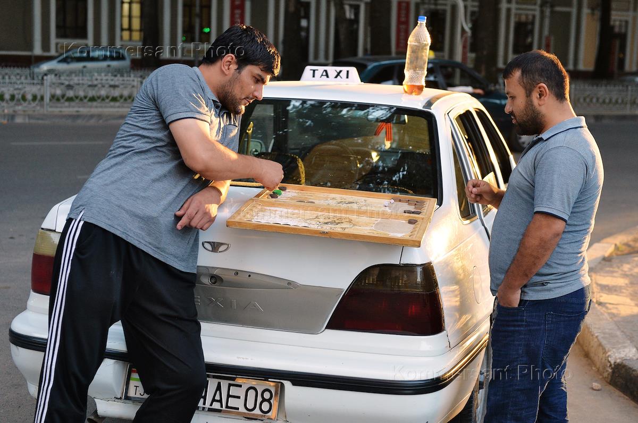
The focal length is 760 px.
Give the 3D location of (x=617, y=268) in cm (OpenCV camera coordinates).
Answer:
(231, 44, 586)

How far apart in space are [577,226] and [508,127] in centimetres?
1047

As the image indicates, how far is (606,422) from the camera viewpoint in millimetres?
3650

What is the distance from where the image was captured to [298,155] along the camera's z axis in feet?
11.7

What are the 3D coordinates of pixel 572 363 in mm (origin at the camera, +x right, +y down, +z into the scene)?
(1469, 880, 4391)

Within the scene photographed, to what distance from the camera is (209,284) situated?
8.61 ft

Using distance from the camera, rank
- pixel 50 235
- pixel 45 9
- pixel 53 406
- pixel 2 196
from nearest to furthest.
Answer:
1. pixel 53 406
2. pixel 50 235
3. pixel 2 196
4. pixel 45 9

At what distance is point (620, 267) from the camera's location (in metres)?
5.89

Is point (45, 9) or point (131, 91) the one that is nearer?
point (131, 91)

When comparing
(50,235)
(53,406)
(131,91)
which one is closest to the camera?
(53,406)

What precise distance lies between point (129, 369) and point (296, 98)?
4.86ft

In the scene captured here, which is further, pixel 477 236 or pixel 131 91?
pixel 131 91

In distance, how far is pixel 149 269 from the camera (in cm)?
239

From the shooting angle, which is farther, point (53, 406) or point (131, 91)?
point (131, 91)

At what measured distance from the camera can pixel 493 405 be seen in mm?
2684

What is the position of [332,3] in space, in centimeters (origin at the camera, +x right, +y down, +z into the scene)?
(57, -912, 3319)

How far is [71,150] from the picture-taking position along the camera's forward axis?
1109cm

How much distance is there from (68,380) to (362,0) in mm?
33496

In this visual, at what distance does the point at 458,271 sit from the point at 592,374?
1.91m

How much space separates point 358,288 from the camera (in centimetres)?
256

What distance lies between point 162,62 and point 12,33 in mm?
5806

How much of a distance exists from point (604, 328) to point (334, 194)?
232 cm

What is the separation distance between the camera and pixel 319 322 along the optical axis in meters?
2.57
